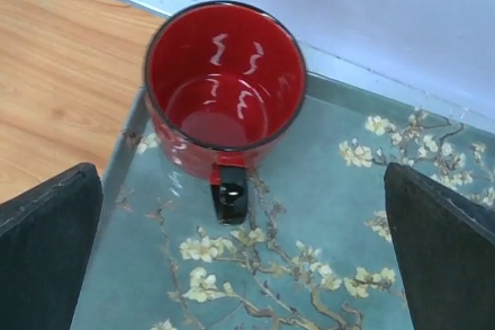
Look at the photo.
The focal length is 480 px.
> Is your hand currently to the right of the tray at (260, 304)? (yes/no)
No.
> Please determine whether the mug at (223, 70) exceeds 0.076 meters in straight-line distance from the gripper's fingertips. (yes/no)
Yes.
> In the image, to move the mug at (223, 70) to the tray at (260, 304), is the direction down or up?
Down.
